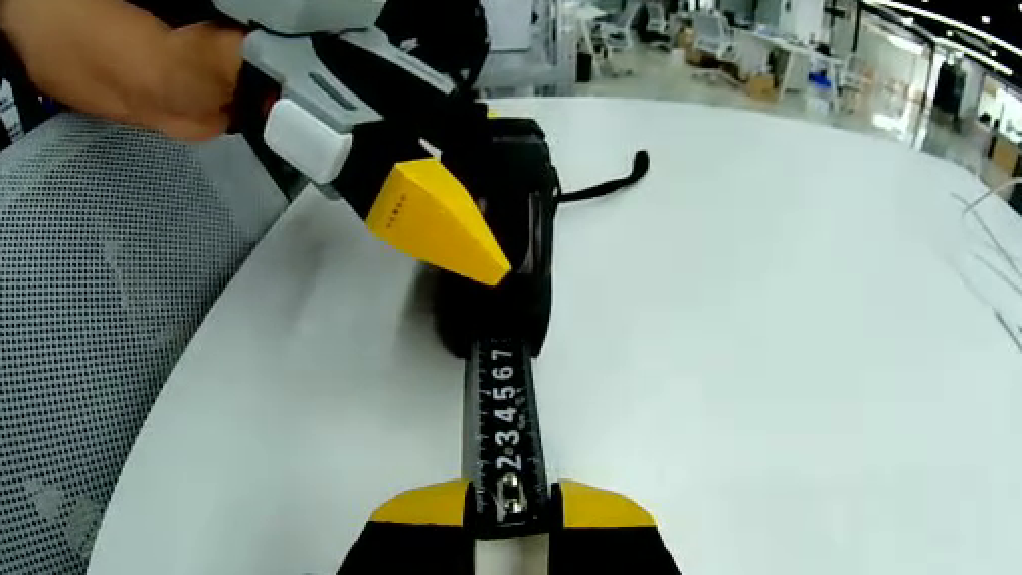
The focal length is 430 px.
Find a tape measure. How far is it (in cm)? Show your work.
Pixel: (501, 427)
Edge pixels: (467, 438), (540, 438)
Size in pixels = 540 - 467 = 73 px
True size ≈ 2.5 cm
Distance = focal length · true size / size in pixels = 430 · 2.5 / 73 = 14.7 cm
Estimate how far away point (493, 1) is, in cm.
96.2
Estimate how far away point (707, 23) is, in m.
3.647
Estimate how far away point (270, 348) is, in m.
0.186
